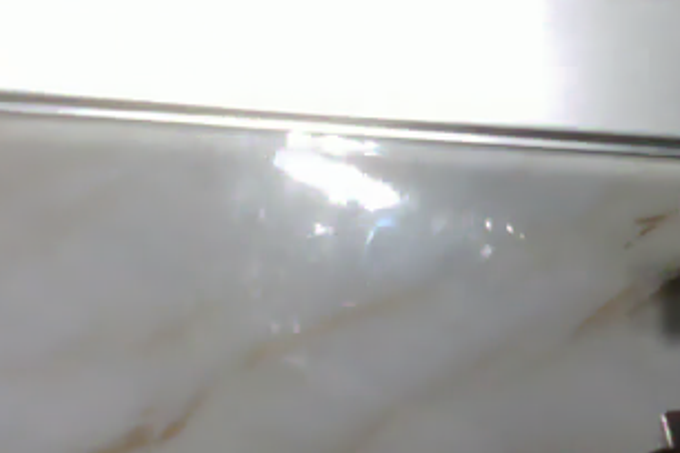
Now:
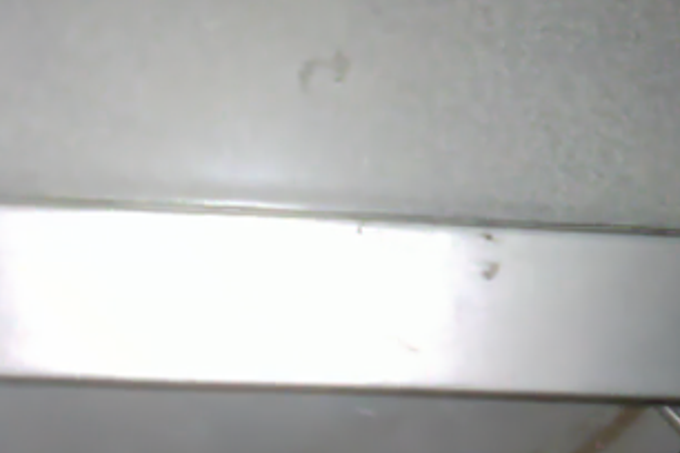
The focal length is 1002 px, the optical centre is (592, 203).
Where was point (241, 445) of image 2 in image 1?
[366, 271]
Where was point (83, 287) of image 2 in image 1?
[432, 42]
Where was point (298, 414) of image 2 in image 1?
[418, 244]
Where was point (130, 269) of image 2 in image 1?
[469, 29]
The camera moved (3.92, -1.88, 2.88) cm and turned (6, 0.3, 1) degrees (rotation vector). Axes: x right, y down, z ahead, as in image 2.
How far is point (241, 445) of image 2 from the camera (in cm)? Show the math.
Match in image 1: (366, 271)
Lens distortion: small
With the camera's turn undone = (366, 271) rotated by (-6, -0.3, -1) degrees = (360, 382)
Shift in x = 360 - 241 = 119 px
Pixels from centre = 360 - 592 = -232 px
Depth = (focal length * move right - pixels from centre * move ahead) / shift = (1002 * 3.92 - (-232) * 2.88) / 119 = (3927.84 - (-668.16)) / 119 = 4596 / 119 = 38.6 cm
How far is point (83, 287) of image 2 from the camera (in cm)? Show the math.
Match in image 1: (432, 42)
Lens distortion: small
With the camera's turn undone = (432, 42) rotated by (-6, -0.3, -1) degrees = (427, 151)
Shift in x = 427 - 83 = 344 px
Pixels from centre = 427 - 592 = -165 px
Depth = (focal length * move right - pixels from centre * move ahead) / shift = (1002 * 3.92 - (-165) * 2.88) / 344 = (3927.84 - (-475.2)) / 344 = 4403.04 / 344 = 12.8 cm
